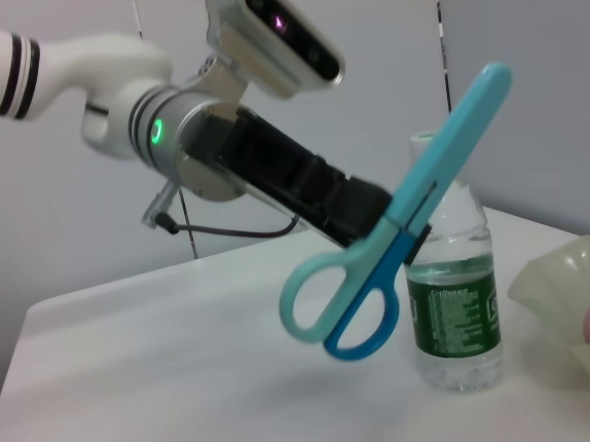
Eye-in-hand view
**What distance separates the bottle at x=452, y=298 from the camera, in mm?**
The bottle at x=452, y=298 sits about 404 millimetres away.

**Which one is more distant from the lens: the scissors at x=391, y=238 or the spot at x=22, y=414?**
I think the spot at x=22, y=414.

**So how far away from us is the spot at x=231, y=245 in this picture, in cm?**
Looks like 86.8 centimetres.

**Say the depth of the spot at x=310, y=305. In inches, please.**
It's roughly 24.4 inches from the lens.

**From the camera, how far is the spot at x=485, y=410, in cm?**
Its depth is about 40.6 centimetres.

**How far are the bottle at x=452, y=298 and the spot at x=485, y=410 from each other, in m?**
Somewhere around 0.076 metres.

